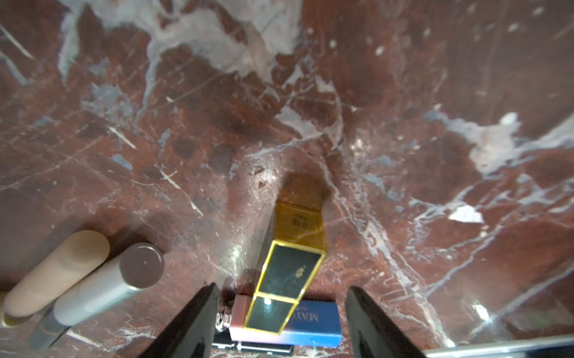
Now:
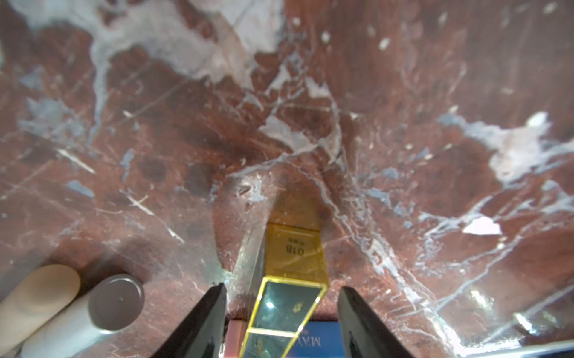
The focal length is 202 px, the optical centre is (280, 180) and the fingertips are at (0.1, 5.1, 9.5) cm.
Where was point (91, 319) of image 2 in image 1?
[122, 276]
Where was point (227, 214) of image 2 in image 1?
[243, 191]
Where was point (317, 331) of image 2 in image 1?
[316, 309]
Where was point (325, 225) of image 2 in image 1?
[326, 205]
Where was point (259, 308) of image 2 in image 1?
[266, 273]
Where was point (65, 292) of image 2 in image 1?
[97, 254]
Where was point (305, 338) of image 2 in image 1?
[304, 313]
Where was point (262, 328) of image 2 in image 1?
[268, 293]
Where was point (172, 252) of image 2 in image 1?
[192, 224]
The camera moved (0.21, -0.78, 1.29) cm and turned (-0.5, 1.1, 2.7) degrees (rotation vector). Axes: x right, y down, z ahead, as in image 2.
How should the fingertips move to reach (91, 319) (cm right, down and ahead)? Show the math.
Match in image 1: (122, 276)
Lens distortion: small
Corrected for the turn = (122, 276) rotated by (0.5, -1.1, -2.7) degrees = (121, 283)
Disparity in y = 283 - 319 = -36 px
Pixels from centre = 283 - 180 = 103 px
Depth = (focal length × move down - pixels from centre × move ahead) / disparity = (202 × (-0.78) - 103 × 1.29) / (-36) = (-157.56 - 132.87) / (-36) = -290.43 / (-36) = 8.1 cm
Right of the camera ≈ -7.5 cm
Down from the camera ≈ 5.2 cm
From the fingertips = (right, down, depth) - fingertips = (-7.5, 5.2, 8.1) - (0.1, 5.1, 9.5) = (-7.6, 0.1, -1.4) cm
If I closed now, would that point be between the fingertips? no
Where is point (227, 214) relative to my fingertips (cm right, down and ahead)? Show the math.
Match in image 1: (243, 191)
Lens distortion: small
Corrected for the turn = (243, 191) rotated by (0.5, -1.1, -2.7) degrees = (240, 191)
Disparity in y = 191 - 214 = -23 px
Pixels from centre = 191 - 180 = 11 px
Depth = (focal length × move down - pixels from centre × move ahead) / disparity = (202 × (-0.78) - 11 × 1.29) / (-23) = (-157.56 - 14.19) / (-23) = -171.75 / (-23) = 7.5 cm
Right of the camera = (x - centre x) × depth / focal length = (227 - 280) × 7.5 / 202 = -2.0 cm
Down from the camera = (y - centre y) × depth / focal length = (214 - 180) × 7.5 / 202 = 1.3 cm
From the fingertips = (right, down, depth) - fingertips = (-2.0, 1.3, 7.5) - (0.1, 5.1, 9.5) = (-2.1, -3.8, -2.0) cm
If I closed now, would that point be between the fingertips? no
